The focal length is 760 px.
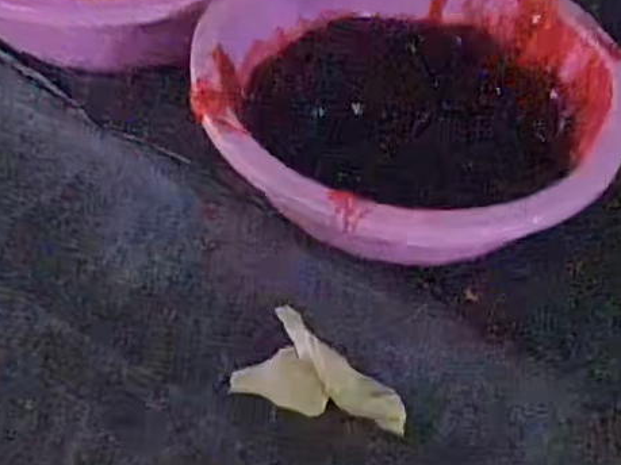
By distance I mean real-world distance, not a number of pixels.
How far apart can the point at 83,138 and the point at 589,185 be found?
18.45 inches

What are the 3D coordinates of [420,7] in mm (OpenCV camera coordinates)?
(108, -220, 743)

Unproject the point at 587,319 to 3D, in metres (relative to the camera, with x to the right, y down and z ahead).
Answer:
(0.213, 0.067, 0.562)

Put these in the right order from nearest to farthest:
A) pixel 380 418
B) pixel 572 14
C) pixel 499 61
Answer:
pixel 380 418 → pixel 572 14 → pixel 499 61

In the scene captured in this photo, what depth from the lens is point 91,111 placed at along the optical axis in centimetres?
75.8

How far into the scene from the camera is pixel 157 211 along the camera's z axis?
687mm

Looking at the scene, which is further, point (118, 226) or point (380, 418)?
point (118, 226)

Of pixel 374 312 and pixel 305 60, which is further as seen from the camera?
pixel 305 60

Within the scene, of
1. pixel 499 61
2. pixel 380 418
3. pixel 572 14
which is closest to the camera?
pixel 380 418

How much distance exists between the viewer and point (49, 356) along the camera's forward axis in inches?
23.12

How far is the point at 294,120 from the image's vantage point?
76.9cm

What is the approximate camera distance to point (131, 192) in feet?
2.31

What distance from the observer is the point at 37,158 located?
0.73 metres

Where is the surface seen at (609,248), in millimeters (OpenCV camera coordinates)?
(231, 12, 567)

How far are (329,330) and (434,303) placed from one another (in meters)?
0.09

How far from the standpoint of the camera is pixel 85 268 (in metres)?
0.65

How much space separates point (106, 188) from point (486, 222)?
0.34 m

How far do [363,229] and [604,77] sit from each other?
23.3cm

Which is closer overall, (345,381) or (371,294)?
(345,381)

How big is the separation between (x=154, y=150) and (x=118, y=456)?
309 mm

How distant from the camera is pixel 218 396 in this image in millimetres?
565

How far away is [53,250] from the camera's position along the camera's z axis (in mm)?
661

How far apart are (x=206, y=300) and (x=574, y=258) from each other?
297 millimetres
